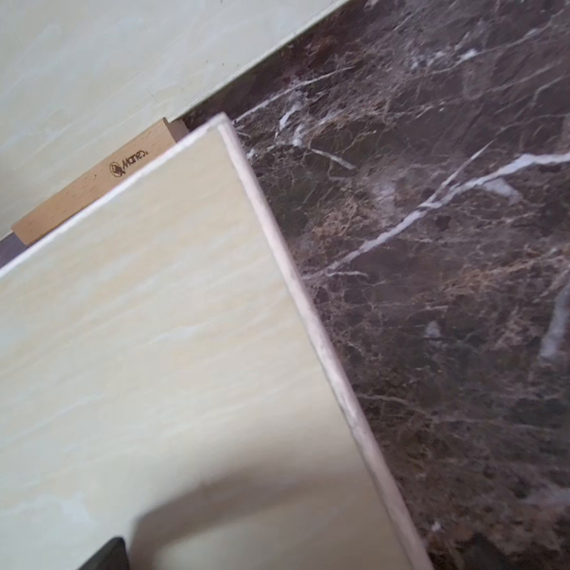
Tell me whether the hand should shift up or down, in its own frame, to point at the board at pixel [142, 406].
up

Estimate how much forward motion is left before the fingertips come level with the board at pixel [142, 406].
1.1 cm

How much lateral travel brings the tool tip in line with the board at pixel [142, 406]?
4.4 cm left

